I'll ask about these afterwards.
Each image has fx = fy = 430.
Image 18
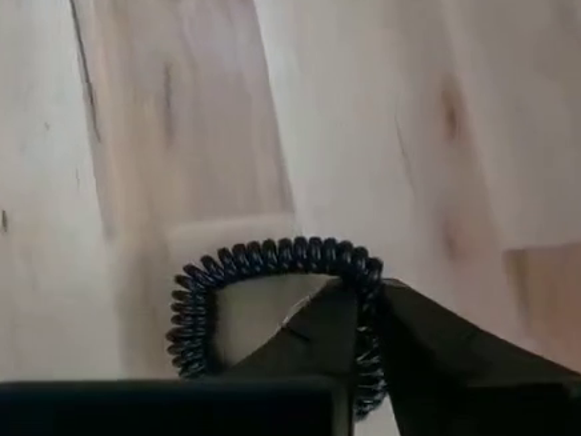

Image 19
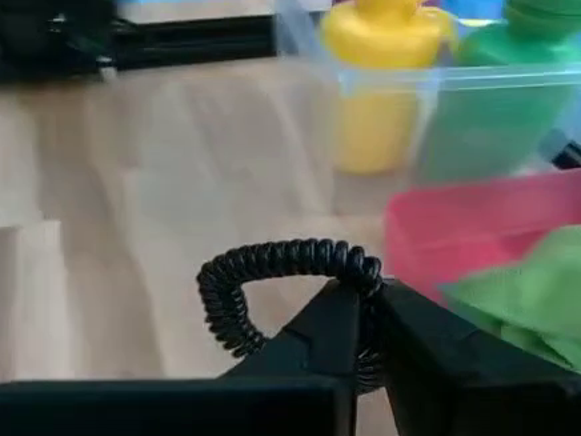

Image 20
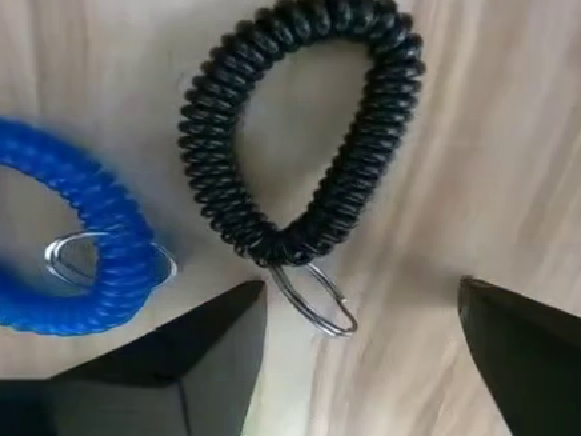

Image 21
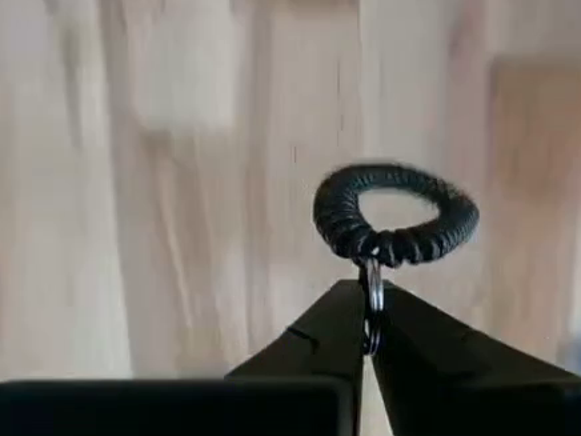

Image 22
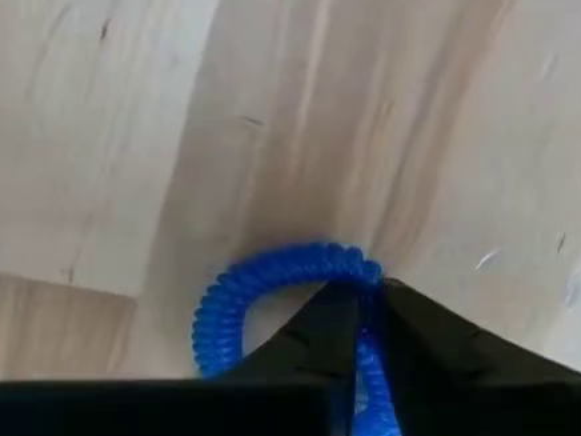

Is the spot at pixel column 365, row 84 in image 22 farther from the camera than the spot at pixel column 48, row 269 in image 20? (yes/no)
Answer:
No
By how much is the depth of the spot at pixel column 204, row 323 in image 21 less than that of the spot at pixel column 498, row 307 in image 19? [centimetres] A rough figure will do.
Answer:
3
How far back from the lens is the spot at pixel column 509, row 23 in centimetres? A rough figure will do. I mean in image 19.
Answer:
26
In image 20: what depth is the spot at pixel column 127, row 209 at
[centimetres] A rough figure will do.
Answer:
10
